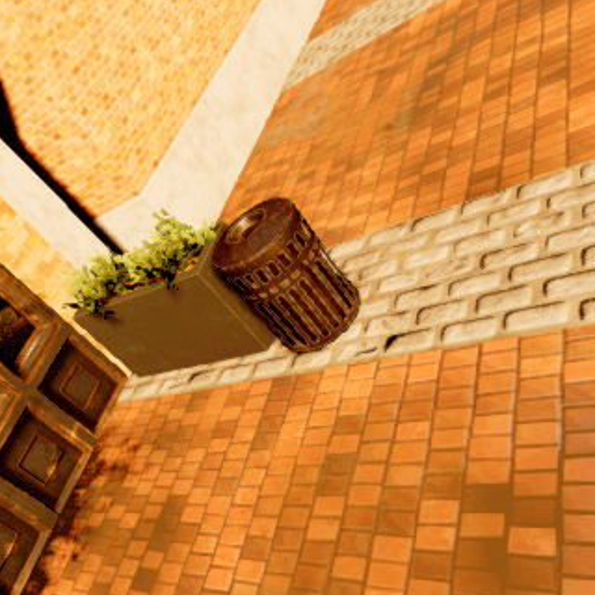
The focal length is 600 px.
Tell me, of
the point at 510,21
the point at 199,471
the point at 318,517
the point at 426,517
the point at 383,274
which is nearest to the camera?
the point at 426,517

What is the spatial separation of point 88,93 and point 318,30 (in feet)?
15.3

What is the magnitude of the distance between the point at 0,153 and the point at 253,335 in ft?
8.08

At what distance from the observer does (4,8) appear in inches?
198

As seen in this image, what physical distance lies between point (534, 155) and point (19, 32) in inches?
168

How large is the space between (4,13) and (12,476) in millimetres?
3943

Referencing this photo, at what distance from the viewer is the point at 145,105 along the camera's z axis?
624 centimetres

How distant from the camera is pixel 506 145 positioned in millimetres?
4552

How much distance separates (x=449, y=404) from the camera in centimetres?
320

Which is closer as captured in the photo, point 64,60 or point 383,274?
point 383,274

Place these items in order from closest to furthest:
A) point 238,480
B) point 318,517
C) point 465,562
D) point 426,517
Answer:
1. point 465,562
2. point 426,517
3. point 318,517
4. point 238,480

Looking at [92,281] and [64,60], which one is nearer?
[92,281]

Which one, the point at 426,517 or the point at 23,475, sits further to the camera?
the point at 23,475

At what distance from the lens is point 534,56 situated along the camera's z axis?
17.0 ft

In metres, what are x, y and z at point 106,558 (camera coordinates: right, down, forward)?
(-1.29, 1.77, 3.73)

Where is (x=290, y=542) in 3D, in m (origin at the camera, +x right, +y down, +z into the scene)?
(-0.05, 1.30, 3.08)

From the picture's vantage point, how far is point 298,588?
113 inches

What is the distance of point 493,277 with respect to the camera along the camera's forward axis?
144 inches

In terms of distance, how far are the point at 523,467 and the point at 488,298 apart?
3.58 ft

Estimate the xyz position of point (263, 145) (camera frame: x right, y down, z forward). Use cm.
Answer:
(-47, -178, 735)

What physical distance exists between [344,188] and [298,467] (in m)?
2.81

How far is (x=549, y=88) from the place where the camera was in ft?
15.6

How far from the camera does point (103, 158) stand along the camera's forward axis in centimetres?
564
